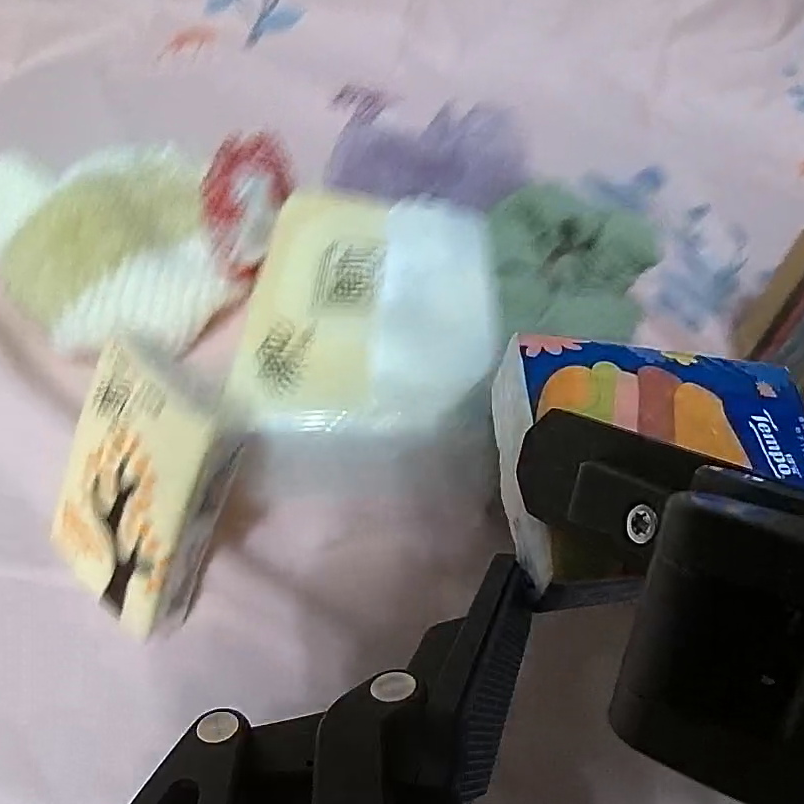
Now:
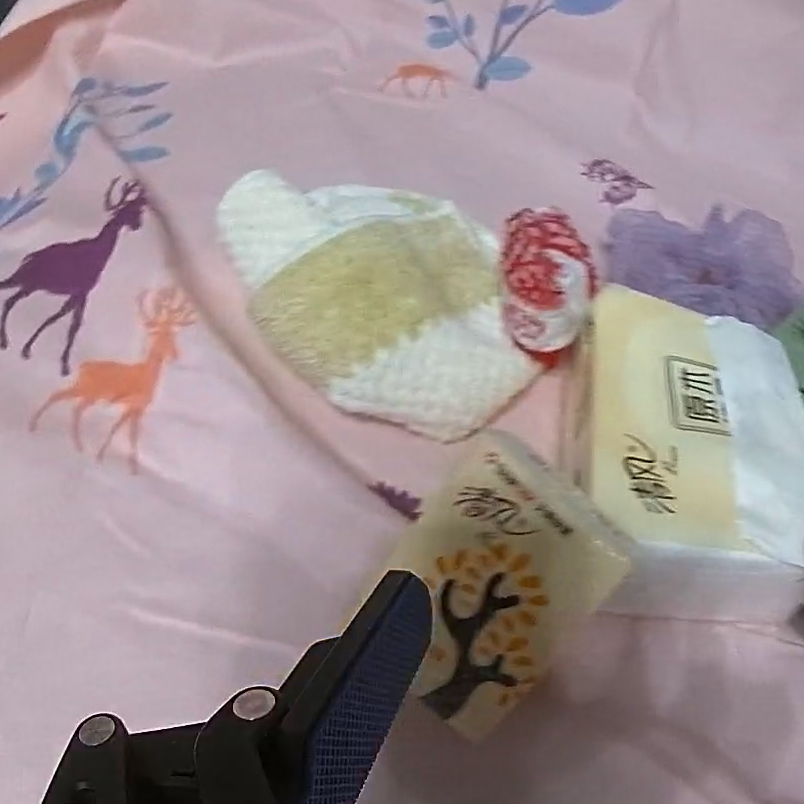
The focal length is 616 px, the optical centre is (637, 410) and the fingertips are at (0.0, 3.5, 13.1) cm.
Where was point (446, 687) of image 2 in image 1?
[110, 585]
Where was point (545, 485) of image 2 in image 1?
[149, 368]
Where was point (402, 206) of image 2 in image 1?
[125, 158]
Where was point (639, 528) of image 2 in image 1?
[263, 404]
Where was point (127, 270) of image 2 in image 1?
out of view
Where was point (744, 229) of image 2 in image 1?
[473, 122]
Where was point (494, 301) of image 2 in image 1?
[202, 228]
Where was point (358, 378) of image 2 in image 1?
[68, 319]
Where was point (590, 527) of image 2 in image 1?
[181, 400]
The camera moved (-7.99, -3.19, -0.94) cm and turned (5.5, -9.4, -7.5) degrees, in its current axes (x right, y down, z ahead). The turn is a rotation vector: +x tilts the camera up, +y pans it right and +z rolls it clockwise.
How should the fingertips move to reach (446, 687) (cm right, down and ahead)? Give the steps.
In image 1: (110, 585)
Lens distortion: too large to triangulate
Estimated depth ≈ 14.8 cm
Right of the camera ≈ -5.1 cm
Down from the camera ≈ 7.4 cm
From the fingertips = (right, down, depth) - fingertips = (-5.1, 7.4, 14.8) - (0.0, 3.5, 13.1) = (-5.1, 3.9, 1.7) cm
Would closing now pinch that exact spot? no
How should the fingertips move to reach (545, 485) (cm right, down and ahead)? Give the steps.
In image 1: (149, 368)
Lens distortion: too large to triangulate
Estimated depth ≈ 15.1 cm
Right of the camera = (x - centre x) × depth / focal length = (545 - 637) × 15.1 / 616 = -2.3 cm
Down from the camera = (y - centre y) × depth / focal length = (485 - 410) × 15.1 / 616 = 1.8 cm
From the fingertips = (right, down, depth) - fingertips = (-2.3, 1.8, 15.1) - (0.0, 3.5, 13.1) = (-2.3, -1.7, 2.0) cm
Would closing now pinch that exact spot? no
